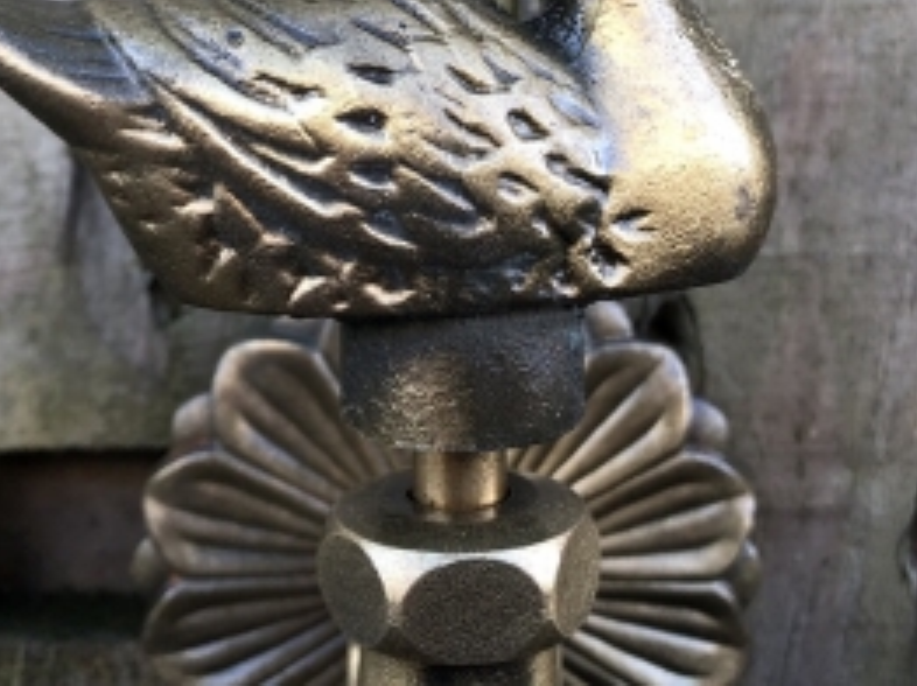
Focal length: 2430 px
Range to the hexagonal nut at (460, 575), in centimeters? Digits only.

22.1

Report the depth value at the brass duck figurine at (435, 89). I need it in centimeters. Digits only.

21.5

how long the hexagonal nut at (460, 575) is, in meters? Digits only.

0.025

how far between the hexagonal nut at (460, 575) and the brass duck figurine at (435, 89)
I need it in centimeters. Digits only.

4.5

